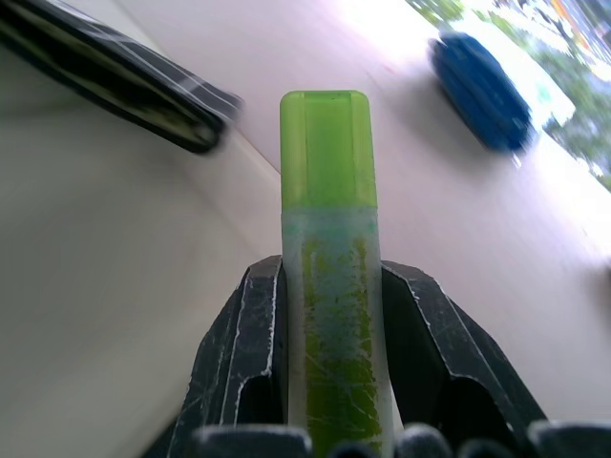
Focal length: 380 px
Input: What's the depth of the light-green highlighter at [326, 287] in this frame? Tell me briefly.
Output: From the lens, the light-green highlighter at [326, 287] is about 85 millimetres away.
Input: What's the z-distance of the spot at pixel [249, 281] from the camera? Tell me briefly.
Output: Seen from the camera, the spot at pixel [249, 281] lies at a depth of 80 millimetres.
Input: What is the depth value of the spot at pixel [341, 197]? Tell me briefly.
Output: The spot at pixel [341, 197] appears at a camera distance of 90 millimetres.
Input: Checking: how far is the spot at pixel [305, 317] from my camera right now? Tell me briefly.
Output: The spot at pixel [305, 317] is at a depth of 84 millimetres.
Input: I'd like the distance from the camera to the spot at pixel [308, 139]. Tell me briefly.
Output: In camera coordinates, the spot at pixel [308, 139] has a depth of 94 millimetres.
